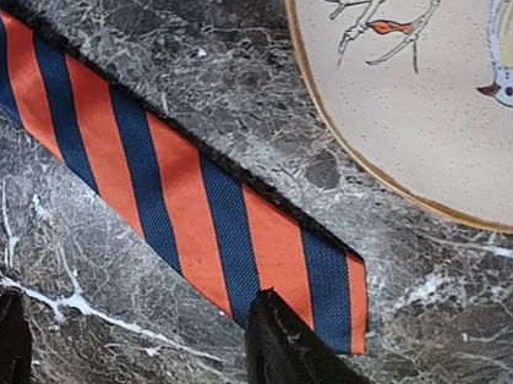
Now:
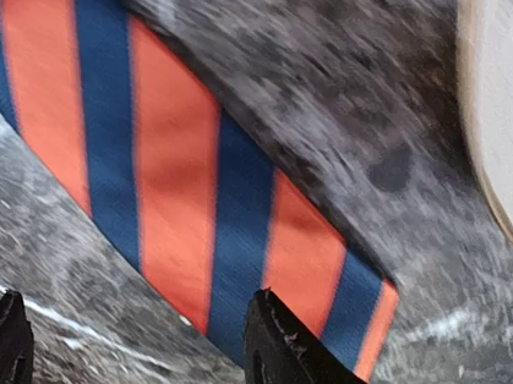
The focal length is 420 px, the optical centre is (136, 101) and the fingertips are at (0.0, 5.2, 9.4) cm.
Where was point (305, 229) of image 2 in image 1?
[271, 222]
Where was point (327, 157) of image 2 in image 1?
[276, 172]
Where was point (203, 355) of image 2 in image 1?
[241, 343]
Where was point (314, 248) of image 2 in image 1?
[282, 235]
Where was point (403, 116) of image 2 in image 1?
[317, 133]
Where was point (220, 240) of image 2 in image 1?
[222, 239]
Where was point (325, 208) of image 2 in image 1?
[284, 206]
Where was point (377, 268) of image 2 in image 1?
[338, 245]
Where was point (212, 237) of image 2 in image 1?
[217, 238]
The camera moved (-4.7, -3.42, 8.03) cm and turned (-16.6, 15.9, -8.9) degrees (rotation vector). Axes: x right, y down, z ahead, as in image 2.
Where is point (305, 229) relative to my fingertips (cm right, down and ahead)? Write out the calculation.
Match in image 1: (271, 222)
Lens distortion: significant, but it mostly cancels in the depth
Without the rotation = (271, 222) rotated by (16.6, -15.9, 8.9) degrees = (137, 103)
Parallax in x = 137 - 305 = -168 px
Pixels from centre = 137 - 136 = 1 px
Depth = (focal length * move right - pixels from centre * move ahead) / parallax = (420 * (-4.7) - 1 * 8.03) / (-168) = (-1974 - 8.03) / (-168) = -1982.03 / (-168) = 11.8 cm
Right of the camera: about 5.2 cm
Down from the camera: about 3.9 cm
From the fingertips = (right, down, depth) - fingertips = (5.2, 3.9, 11.8) - (0.0, 5.2, 9.4) = (5.2, -1.3, 2.4) cm
Between the fingers? no
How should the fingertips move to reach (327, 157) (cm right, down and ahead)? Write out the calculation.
Match in image 1: (276, 172)
Lens distortion: significant, but it mostly cancels in the depth
Without the rotation = (276, 172) rotated by (16.6, -15.9, 8.9) degrees = (151, 59)
Parallax in x = 151 - 327 = -176 px
Pixels from centre = 151 - 136 = 15 px
Depth = (focal length * move right - pixels from centre * move ahead) / parallax = (420 * (-4.7) - 15 * 8.03) / (-176) = (-1974 - 120.45) / (-176) = -2094.45 / (-176) = 11.9 cm
Right of the camera: about 5.9 cm
Down from the camera: about 1.7 cm
From the fingertips = (right, down, depth) - fingertips = (5.9, 1.7, 11.9) - (0.0, 5.2, 9.4) = (5.9, -3.5, 2.5) cm
Between the fingers? no
